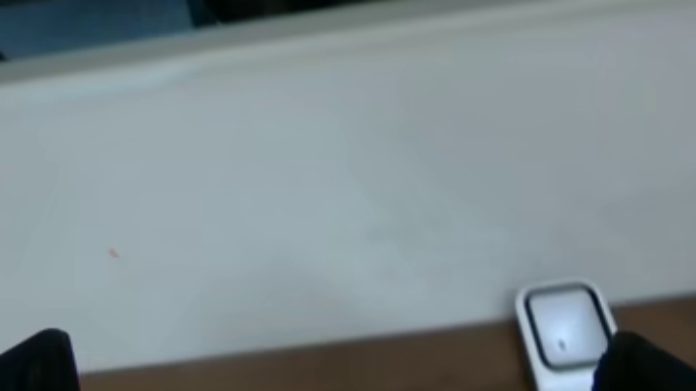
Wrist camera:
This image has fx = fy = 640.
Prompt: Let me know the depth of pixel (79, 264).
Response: about 671 millimeters

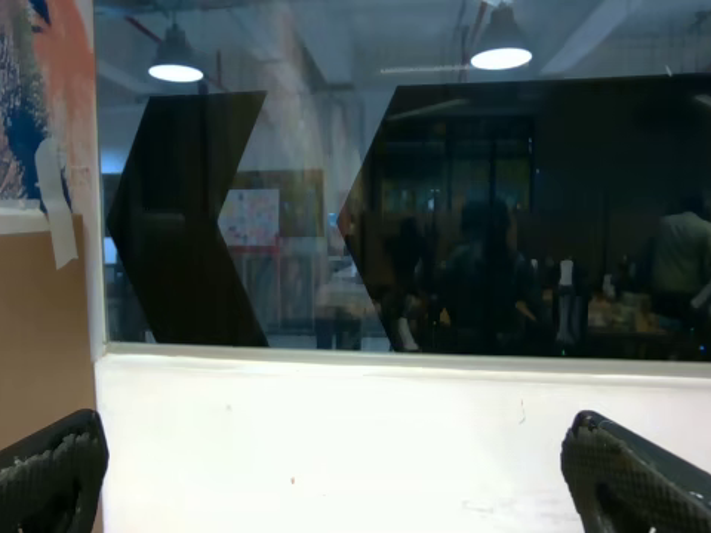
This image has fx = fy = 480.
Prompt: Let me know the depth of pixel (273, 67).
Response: about 749 millimeters

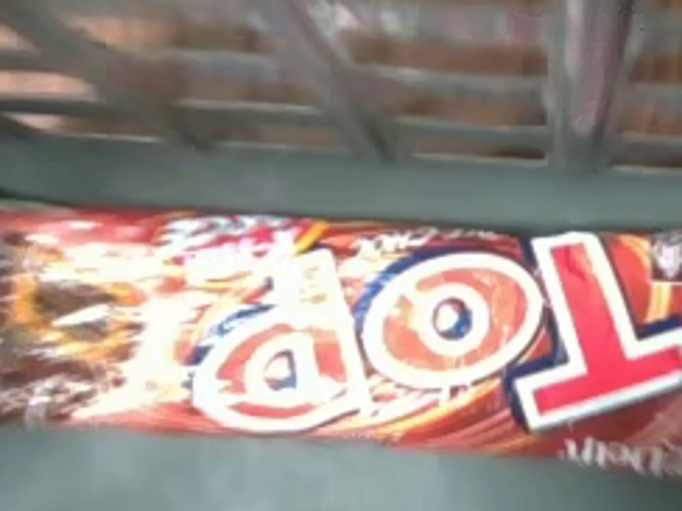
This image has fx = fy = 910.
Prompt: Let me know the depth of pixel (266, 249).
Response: about 177 millimeters

